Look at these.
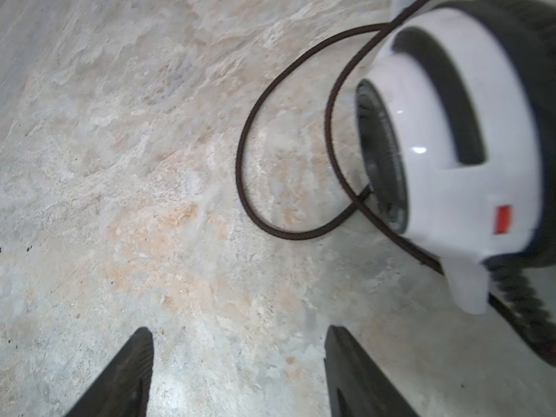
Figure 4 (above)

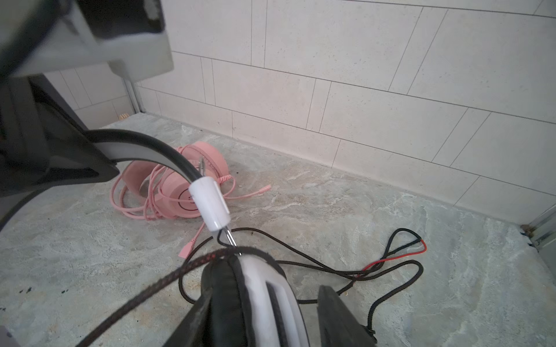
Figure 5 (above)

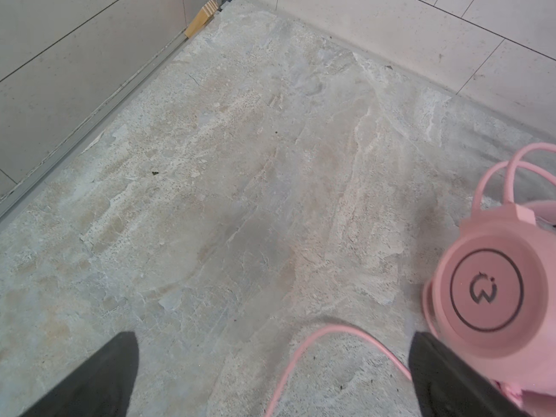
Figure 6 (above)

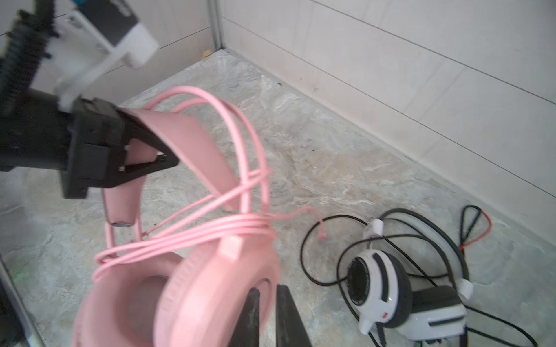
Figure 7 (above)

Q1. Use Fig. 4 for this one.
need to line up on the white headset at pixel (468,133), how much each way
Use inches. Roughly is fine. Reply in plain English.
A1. The lateral and vertical move bringing the gripper in line with the white headset at pixel (468,133) is 3 inches right and 2 inches up.

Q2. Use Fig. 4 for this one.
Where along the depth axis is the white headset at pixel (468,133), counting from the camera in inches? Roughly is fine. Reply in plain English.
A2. The distance between the lens and the white headset at pixel (468,133) is 3 inches.

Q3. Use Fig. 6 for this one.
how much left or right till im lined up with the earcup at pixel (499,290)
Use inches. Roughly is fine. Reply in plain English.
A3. Measured left/right from the fingertips, the earcup at pixel (499,290) sits 6 inches right.

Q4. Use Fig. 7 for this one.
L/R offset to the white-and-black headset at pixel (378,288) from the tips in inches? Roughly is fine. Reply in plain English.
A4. The left/right displacement of the white-and-black headset at pixel (378,288) relative to the tool tip is 6 inches right.

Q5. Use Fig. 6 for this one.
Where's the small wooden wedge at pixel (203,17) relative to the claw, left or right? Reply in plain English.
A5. Horizontally, the small wooden wedge at pixel (203,17) is offset from the gripper to the left.

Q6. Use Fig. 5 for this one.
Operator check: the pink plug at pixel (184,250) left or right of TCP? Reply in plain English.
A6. The pink plug at pixel (184,250) lies to the gripper's left.

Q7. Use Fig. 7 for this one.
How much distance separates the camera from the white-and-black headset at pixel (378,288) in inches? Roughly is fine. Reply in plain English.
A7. The white-and-black headset at pixel (378,288) lies at roughly 11 inches from the camera.

